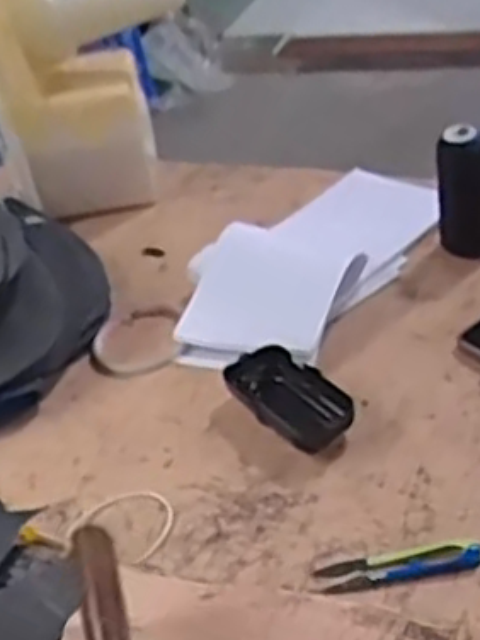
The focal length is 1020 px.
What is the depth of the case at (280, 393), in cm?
73.4
